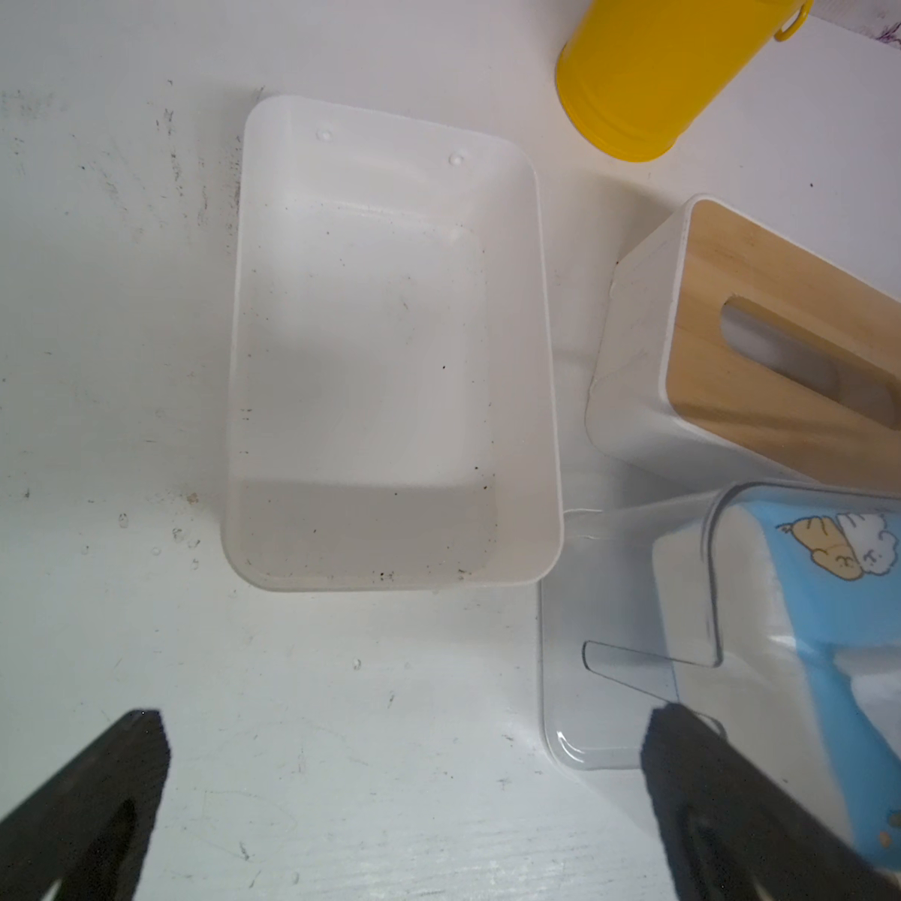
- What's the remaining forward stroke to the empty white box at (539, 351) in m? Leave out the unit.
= 0.145
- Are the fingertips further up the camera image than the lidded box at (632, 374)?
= no
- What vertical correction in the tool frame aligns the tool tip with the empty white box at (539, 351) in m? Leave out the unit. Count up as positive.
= 0.024
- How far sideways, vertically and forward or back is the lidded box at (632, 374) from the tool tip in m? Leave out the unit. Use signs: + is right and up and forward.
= [0.108, 0.007, 0.169]
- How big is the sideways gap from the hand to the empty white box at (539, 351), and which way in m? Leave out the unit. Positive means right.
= 0.056
